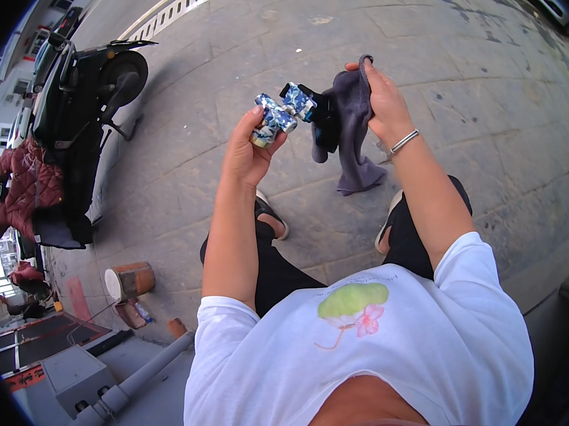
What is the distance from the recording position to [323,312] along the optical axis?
0.916 feet

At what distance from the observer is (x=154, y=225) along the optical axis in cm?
101.0

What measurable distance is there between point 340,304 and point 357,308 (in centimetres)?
2.5

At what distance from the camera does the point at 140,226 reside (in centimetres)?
104.3

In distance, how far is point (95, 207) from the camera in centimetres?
119.3

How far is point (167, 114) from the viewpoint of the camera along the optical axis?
1000 millimetres

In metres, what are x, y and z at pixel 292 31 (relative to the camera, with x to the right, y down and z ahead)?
(0.021, -0.926, 0.837)

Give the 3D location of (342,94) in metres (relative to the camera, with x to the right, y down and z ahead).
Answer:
(0.082, -0.173, 0.279)

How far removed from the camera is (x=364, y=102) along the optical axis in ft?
0.853

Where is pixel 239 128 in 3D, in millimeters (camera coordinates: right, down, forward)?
(-61, -113, 274)

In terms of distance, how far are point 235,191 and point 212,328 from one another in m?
0.192

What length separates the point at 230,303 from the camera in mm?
309

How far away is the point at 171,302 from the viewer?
3.330 ft

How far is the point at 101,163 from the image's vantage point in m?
1.207

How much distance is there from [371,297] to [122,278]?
1.073 meters

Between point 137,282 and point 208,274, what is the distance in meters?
0.888

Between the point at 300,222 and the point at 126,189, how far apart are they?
107.3 centimetres

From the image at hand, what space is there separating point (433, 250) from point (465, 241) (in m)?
0.062
